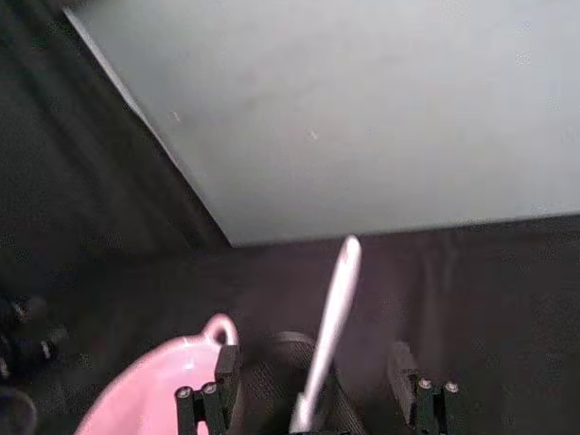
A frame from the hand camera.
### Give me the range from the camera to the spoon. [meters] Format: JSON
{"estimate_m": 0.221}

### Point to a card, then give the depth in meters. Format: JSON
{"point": null, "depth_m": null}

